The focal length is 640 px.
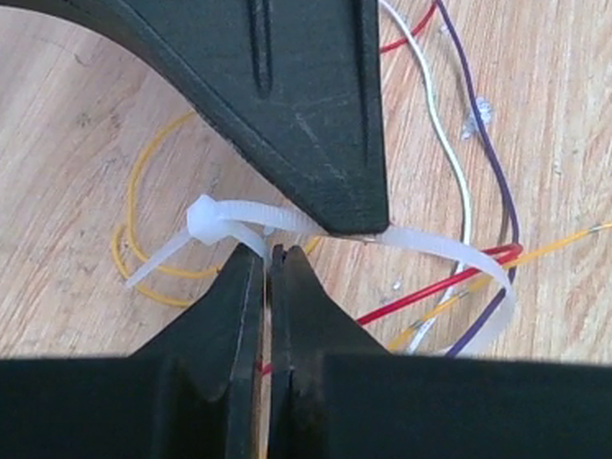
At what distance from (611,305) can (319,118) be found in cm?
11.2

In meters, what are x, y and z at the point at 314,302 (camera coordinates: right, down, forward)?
(0.001, 0.012, 0.105)

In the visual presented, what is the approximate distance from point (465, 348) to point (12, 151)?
238mm

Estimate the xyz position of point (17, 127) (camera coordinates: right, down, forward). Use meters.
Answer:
(-0.149, -0.053, 0.319)

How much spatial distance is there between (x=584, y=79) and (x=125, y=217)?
184 mm

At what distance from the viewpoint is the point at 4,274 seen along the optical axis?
0.276 m

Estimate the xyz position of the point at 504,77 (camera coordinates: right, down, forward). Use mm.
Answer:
(72, -55, 235)

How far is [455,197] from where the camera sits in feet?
0.724

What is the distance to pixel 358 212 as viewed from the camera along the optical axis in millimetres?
131

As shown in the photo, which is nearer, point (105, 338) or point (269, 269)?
point (269, 269)

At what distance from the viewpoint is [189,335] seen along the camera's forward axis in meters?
0.089

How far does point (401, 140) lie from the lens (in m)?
0.238

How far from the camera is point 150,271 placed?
249 mm

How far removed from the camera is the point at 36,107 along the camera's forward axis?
0.321 metres

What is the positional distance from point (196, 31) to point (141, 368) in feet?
0.359

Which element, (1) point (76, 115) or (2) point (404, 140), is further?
(1) point (76, 115)

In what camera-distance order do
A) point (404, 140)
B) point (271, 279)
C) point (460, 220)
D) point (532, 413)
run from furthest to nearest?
point (404, 140) > point (460, 220) > point (271, 279) > point (532, 413)

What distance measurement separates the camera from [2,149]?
0.315 m

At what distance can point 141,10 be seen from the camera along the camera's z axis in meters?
0.131

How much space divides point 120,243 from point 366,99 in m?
0.162

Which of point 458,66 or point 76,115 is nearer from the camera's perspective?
point 458,66

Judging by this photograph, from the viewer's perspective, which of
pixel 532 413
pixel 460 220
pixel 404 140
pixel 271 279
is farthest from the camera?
pixel 404 140

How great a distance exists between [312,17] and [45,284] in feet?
0.611
